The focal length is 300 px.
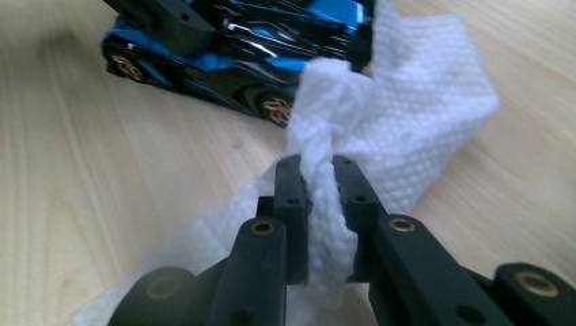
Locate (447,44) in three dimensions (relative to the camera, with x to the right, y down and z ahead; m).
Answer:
(0.058, -0.043, 0.105)

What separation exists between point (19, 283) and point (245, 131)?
104 mm

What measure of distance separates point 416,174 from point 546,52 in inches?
4.47

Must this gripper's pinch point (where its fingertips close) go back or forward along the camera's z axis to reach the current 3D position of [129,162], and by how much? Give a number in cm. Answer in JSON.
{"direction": "forward", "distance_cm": 2.3}

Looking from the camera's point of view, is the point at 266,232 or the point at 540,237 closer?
the point at 266,232

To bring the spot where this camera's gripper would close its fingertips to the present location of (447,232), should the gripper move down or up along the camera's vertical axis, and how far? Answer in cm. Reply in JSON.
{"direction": "down", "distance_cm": 1.8}

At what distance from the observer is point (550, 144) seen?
117mm

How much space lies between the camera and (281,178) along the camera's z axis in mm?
79

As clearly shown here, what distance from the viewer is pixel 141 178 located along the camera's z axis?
13.0cm

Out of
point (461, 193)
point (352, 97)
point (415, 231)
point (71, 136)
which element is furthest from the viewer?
point (71, 136)

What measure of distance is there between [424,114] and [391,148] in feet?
0.062

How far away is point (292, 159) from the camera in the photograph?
8.9cm

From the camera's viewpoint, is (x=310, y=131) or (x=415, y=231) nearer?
(x=415, y=231)

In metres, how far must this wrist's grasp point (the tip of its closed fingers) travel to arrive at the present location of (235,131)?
0.047

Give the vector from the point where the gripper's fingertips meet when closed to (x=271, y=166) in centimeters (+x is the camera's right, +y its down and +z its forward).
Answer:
(-1.5, -0.5, 0.5)

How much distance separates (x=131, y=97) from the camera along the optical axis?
15.7 centimetres

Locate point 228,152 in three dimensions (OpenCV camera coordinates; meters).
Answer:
(-0.026, -0.004, 0.132)

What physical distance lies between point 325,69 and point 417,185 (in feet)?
0.154

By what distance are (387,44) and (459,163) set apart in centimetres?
5.5

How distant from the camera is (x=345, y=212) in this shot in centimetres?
7.0

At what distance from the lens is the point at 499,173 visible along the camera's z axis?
0.371ft

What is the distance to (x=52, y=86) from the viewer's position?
6.67 inches

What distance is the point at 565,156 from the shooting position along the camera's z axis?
11.3cm

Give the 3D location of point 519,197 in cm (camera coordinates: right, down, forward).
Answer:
(8.5, 1.3, 10.7)

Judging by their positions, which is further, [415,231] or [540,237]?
[540,237]

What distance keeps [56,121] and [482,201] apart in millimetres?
202

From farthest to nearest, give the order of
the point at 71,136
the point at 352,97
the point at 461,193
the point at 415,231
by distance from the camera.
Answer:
the point at 71,136 > the point at 461,193 > the point at 352,97 > the point at 415,231
